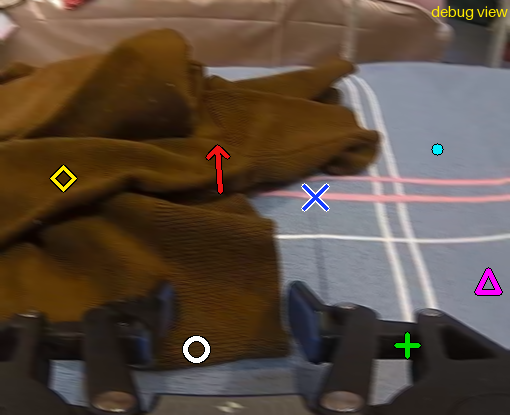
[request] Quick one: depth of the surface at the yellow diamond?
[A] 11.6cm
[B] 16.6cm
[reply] [B]
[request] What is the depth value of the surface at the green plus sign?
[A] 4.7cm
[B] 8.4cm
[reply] [B]
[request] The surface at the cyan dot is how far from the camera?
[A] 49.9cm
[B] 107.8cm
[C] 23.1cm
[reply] [C]
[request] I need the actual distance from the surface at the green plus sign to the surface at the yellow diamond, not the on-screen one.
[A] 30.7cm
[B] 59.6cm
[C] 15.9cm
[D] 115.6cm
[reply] [C]
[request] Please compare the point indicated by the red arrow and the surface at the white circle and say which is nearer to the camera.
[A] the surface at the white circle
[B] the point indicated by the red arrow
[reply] [A]
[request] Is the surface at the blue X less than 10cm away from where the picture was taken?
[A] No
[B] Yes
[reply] [A]
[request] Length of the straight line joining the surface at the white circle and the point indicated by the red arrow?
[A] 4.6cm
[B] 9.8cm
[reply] [B]
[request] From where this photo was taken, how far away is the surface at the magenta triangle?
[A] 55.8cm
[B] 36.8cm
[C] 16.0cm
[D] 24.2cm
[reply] [C]
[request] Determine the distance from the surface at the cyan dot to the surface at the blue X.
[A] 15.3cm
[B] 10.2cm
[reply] [B]
